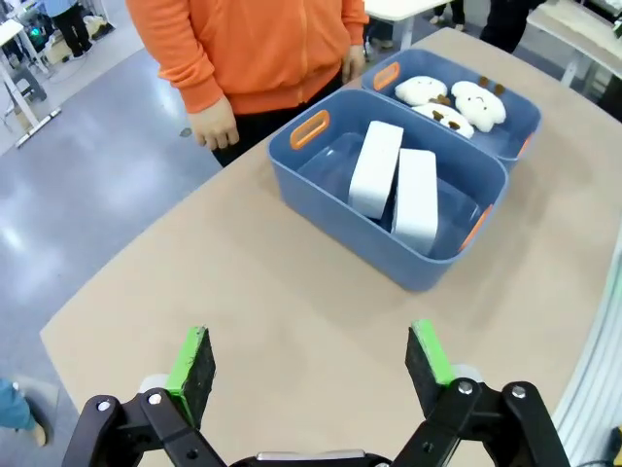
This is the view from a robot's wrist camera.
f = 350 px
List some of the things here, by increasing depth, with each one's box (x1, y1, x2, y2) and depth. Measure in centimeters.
white rectangular box: [392, 149, 438, 255]; 38.2 cm
white rectangular box: [349, 121, 403, 219]; 41.6 cm
white plush toy: [451, 81, 506, 132]; 51.7 cm
white plush toy: [413, 102, 474, 138]; 52.4 cm
blue plastic bin: [269, 90, 507, 291]; 53.8 cm
blue plastic bin: [363, 49, 541, 170]; 55.5 cm
white plush toy: [396, 76, 448, 106]; 55.8 cm

